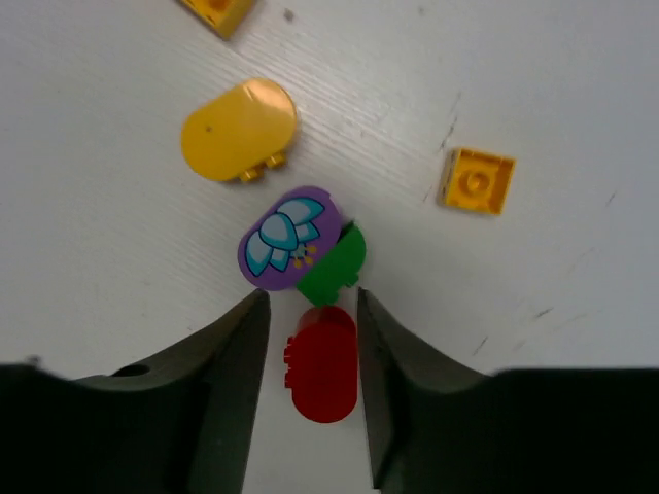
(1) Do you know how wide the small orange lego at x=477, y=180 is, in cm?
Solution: 3.5 cm
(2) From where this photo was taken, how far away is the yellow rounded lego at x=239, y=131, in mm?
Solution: 205 mm
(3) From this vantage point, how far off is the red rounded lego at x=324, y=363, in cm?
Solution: 23.1 cm
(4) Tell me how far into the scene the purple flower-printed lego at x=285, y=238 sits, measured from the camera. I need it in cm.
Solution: 21.6 cm
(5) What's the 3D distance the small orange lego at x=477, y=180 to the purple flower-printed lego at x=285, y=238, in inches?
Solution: 4.3 in
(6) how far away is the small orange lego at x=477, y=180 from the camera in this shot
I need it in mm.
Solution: 223 mm
